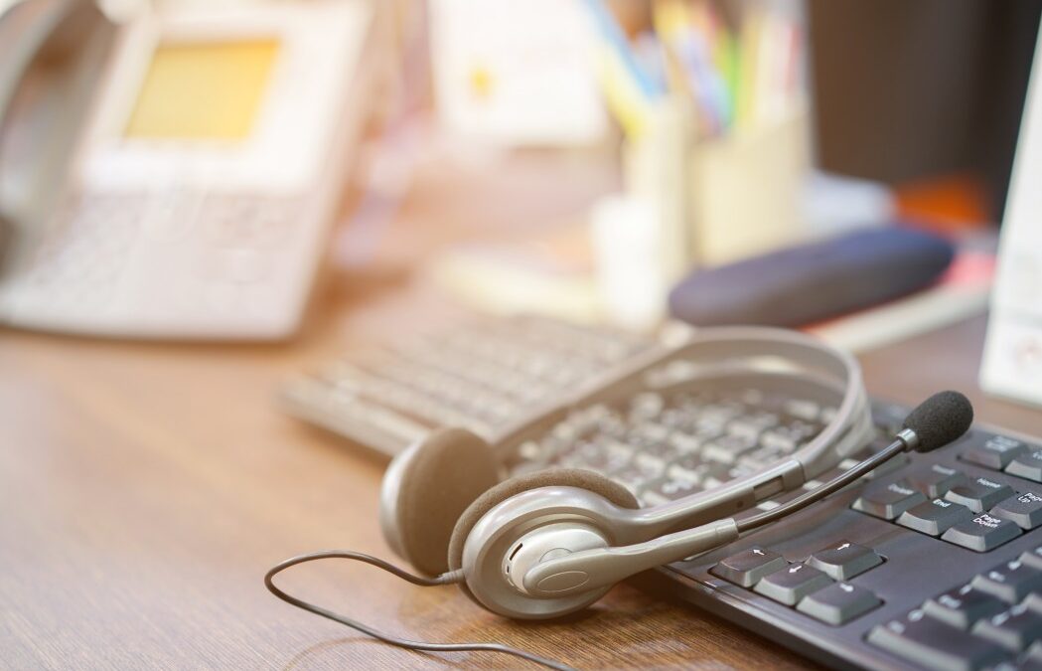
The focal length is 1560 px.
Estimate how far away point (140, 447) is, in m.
0.542
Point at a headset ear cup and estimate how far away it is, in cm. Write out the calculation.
Location: (525, 485)
Endpoints: (452, 531), (607, 477)
Span in the image = sqrt((607 - 452)**2 + (531 - 477)**2) = 164 px
Actual span ~ 4.4 cm
Depth = focal length * actual span / span in the image = 1560 * 4.4 / 164 = 41.9 cm
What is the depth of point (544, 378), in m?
0.535
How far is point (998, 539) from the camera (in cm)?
40.9
